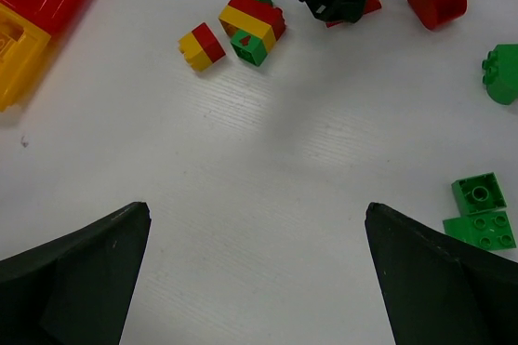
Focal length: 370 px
In a horizontally flipped copy of this photo, which side of the green brick at pixel <249, 46> would the green lego at pixel <478, 193> be on: left or right?
A. right
B. left
B
Using pixel coordinates with the origin at the top-left corner, does the yellow brick at pixel <232, 19> have a larger x value than the green lego at pixel <478, 193>?
A. no
B. yes
A
